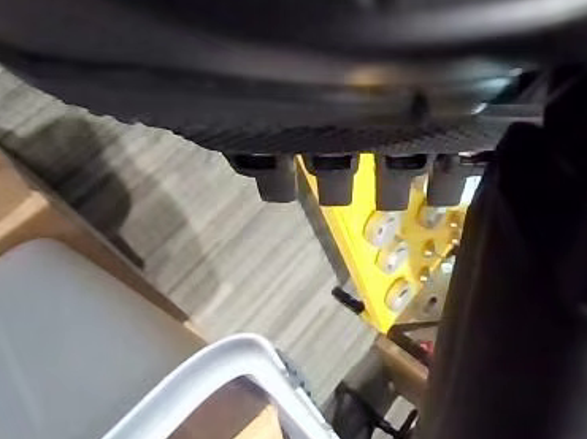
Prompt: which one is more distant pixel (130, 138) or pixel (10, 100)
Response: pixel (130, 138)

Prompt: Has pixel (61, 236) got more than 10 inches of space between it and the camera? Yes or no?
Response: yes

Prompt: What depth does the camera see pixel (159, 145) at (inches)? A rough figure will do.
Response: about 32 inches

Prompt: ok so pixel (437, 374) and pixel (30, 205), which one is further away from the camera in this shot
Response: pixel (30, 205)

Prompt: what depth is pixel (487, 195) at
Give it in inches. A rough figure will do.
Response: about 2 inches

